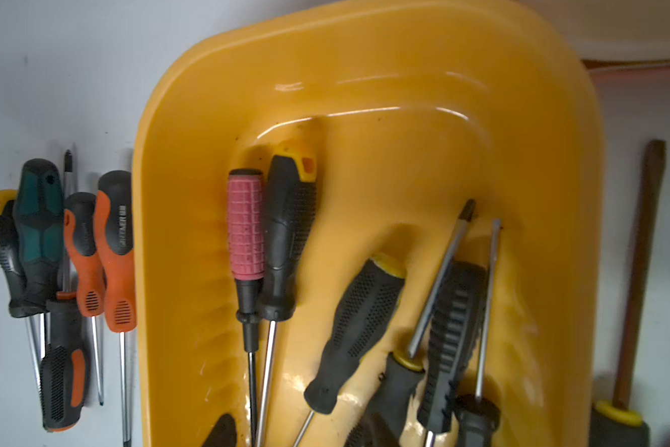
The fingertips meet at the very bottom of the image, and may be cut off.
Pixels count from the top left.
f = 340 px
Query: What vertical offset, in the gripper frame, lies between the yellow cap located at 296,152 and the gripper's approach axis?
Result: up 2.0 inches
